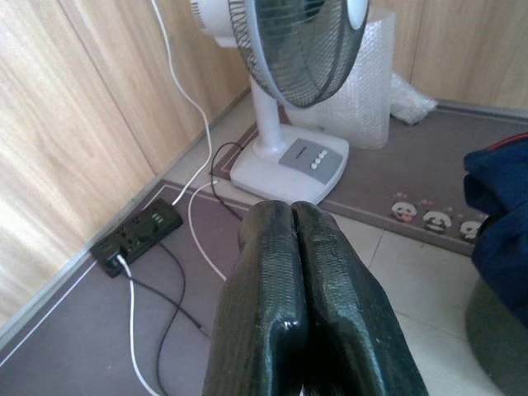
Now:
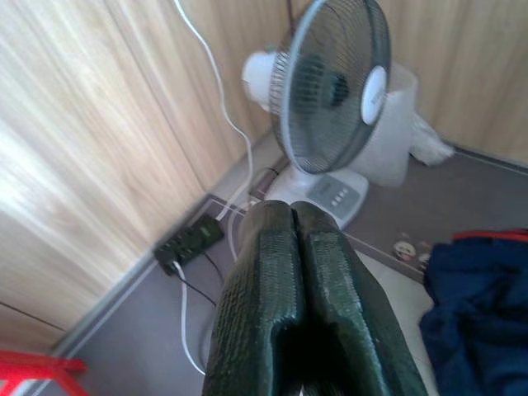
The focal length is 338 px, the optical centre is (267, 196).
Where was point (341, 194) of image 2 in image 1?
[321, 155]
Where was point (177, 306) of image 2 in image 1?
[124, 314]
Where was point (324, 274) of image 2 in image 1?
on the gripper
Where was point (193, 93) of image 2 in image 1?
[130, 41]
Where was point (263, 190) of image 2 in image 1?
[227, 168]
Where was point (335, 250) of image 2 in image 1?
on the gripper
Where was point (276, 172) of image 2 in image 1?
[241, 147]
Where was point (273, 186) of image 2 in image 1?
[239, 161]
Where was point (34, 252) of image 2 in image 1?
out of view
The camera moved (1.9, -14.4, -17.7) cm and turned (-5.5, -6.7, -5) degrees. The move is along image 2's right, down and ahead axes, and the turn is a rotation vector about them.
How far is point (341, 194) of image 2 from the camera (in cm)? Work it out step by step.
Same point in image 1: (321, 155)
Lens distortion: small
Without the rotation = (321, 155) rotated by (5.5, 6.7, 5) degrees = (369, 127)
Shift in y = 127 - 194 = -67 px
Pixels from centre = 127 - 196 = -69 px
Depth = (focal length · move down - pixels from centre · move ahead) / shift = (338 · (-14.4) - (-69) · (-17.7)) / (-67) = (-4867.2 - 1221.3) / (-67) = -6088.5 / (-67) = 90.9 cm
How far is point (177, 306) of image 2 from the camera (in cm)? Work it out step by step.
Same point in image 1: (124, 314)
Lens distortion: small
Without the rotation = (124, 314) rotated by (5.5, 6.7, 5) degrees = (164, 264)
Shift in y = 264 - 306 = -42 px
Pixels from centre = 264 - 196 = 68 px
Depth = (focal length · move down - pixels from centre · move ahead) / shift = (338 · (-14.4) - 68 · (-17.7)) / (-42) = (-4867.2 - (-1203.6)) / (-42) = -3663.6 / (-42) = 87.2 cm
